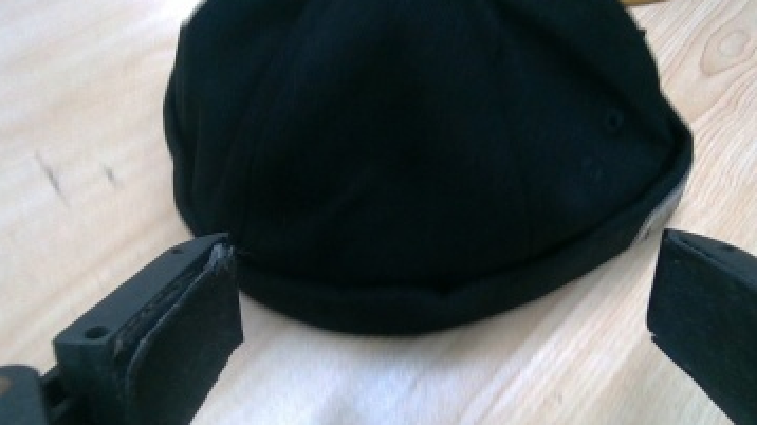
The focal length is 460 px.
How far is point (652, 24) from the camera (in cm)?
25.0
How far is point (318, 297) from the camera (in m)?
0.146
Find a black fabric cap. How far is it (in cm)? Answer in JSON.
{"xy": [428, 134], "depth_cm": 12.5}
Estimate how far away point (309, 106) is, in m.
0.124
